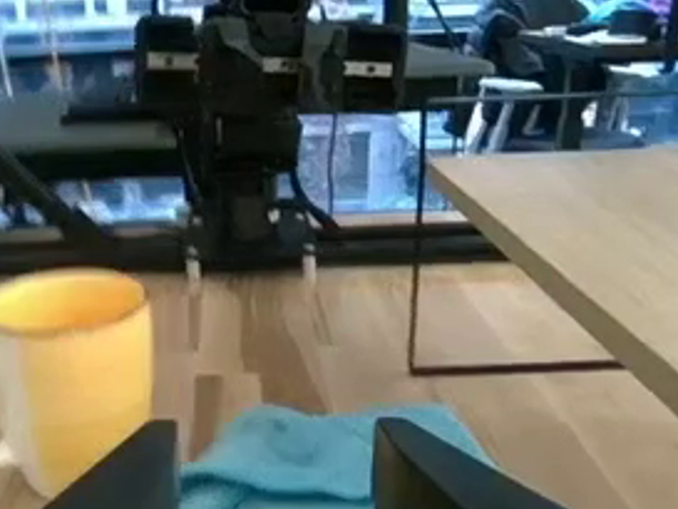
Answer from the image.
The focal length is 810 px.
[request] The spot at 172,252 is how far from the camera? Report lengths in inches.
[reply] 30.0 in.
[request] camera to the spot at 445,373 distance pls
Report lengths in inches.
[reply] 22.1 in.
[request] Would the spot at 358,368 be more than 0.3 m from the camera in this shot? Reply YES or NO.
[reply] YES.
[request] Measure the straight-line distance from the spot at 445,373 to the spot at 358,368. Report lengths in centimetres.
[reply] 5.8 cm.
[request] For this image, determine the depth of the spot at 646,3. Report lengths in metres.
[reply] 2.698 m.
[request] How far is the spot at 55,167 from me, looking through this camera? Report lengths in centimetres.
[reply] 111.2 cm.
